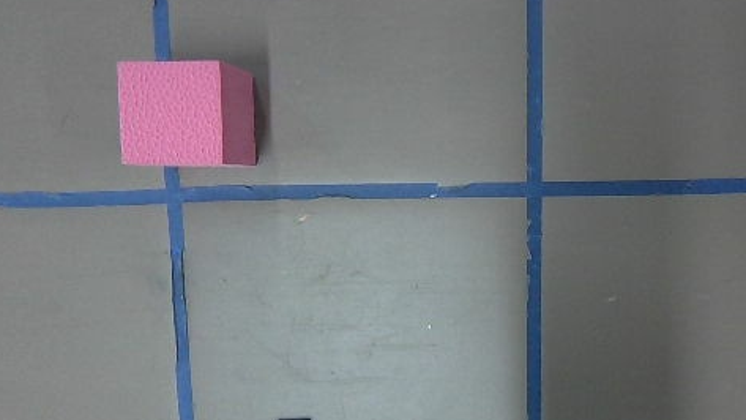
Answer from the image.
[request] Before I do anything, I need to know how wide the pinkish-red block is. In centimeters, please. Leave out the unit.
[reply] 7.7
